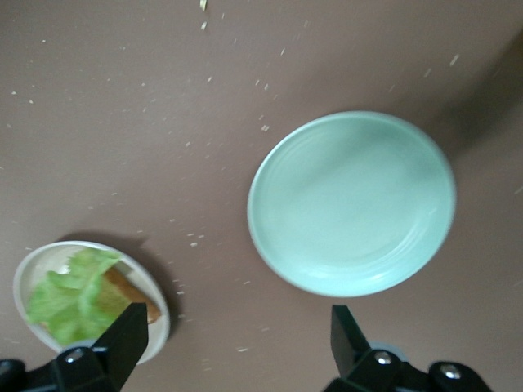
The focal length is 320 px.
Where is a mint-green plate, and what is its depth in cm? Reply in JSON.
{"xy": [351, 204], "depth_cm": 33.3}
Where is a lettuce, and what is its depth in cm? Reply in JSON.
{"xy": [75, 304], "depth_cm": 39.8}
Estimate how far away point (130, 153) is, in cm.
34.3
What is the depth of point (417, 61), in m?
0.28
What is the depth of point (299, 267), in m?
0.36
